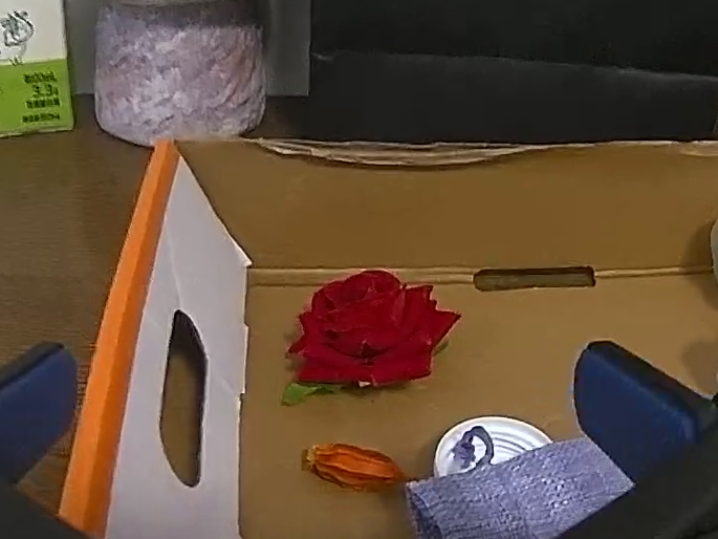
- Does dragging the cardboard box seen at 237,228 leftward take it away from the middle of the image?
(A) yes (B) no
- (A)
- Suppose a camera move to centre the cardboard box seen at 237,228 is too large. Which side of centre will the cardboard box seen at 237,228 end up on, left or right?
(A) left (B) right
- (B)
